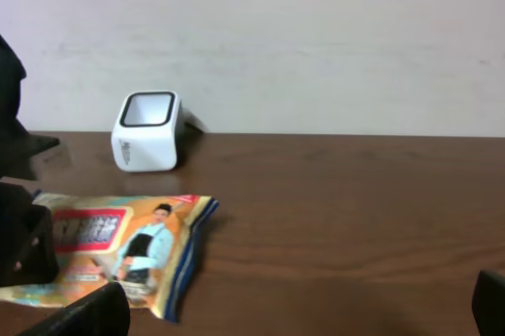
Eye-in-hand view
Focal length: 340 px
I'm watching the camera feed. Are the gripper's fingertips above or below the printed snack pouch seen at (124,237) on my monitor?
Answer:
In the 2D image, the gripper's fingertips are below the printed snack pouch seen at (124,237).
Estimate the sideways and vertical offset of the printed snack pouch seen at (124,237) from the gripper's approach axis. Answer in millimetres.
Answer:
Move the gripper 151 mm left and 94 mm down.
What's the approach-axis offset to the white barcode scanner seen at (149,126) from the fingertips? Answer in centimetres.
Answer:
39.2 cm in the pointing direction.
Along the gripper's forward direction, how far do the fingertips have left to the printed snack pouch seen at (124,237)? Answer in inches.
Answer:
Roughly 7.0 in ahead of the tips.
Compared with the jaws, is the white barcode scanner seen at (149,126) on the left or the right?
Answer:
Hmm, left.
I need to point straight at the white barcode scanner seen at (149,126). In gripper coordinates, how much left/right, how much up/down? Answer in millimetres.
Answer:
Go 206 mm left and 49 mm down.
